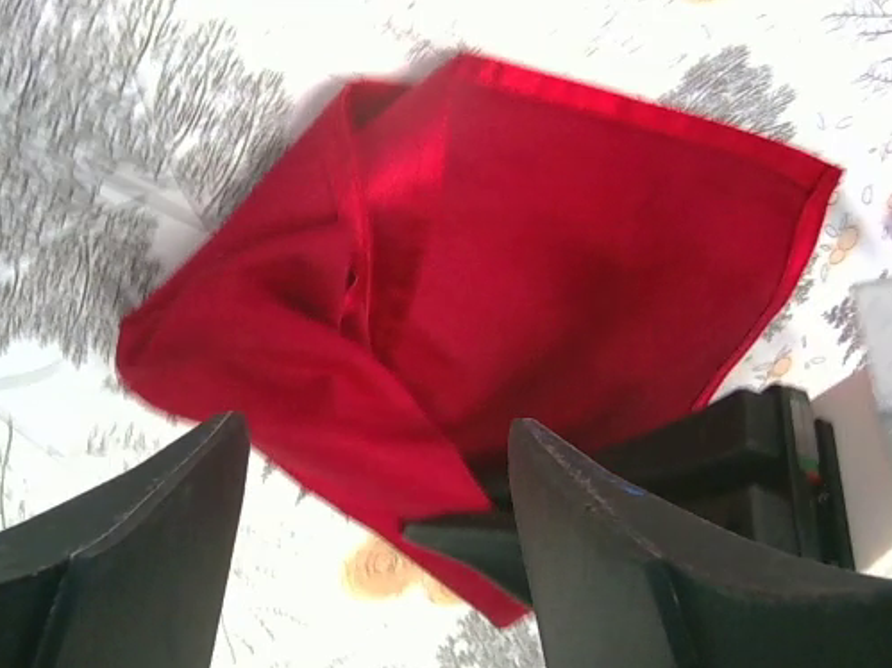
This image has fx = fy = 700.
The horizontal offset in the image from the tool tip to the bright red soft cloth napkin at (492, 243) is 1.4 inches right.
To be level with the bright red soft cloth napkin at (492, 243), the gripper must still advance 3.4 inches.
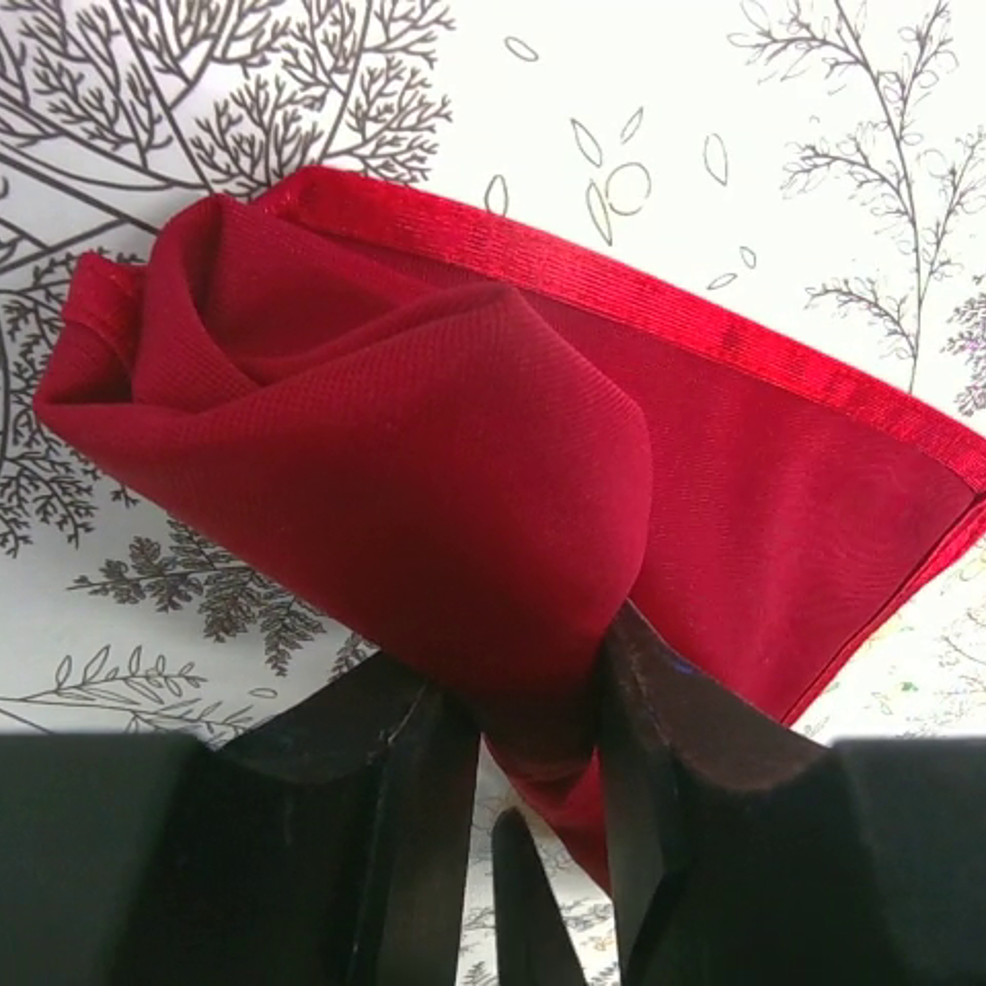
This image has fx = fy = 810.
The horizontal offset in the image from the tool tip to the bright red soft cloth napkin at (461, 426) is 0.3 inches left.
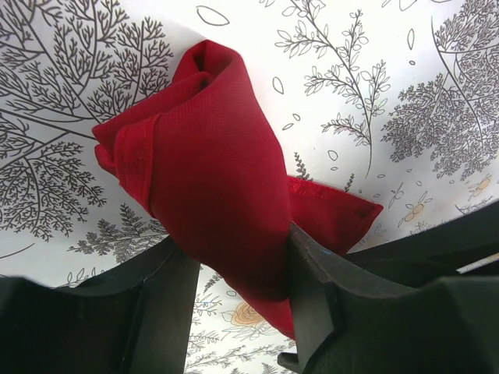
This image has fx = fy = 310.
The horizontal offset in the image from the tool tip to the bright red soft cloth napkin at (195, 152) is 0.5 inches left.
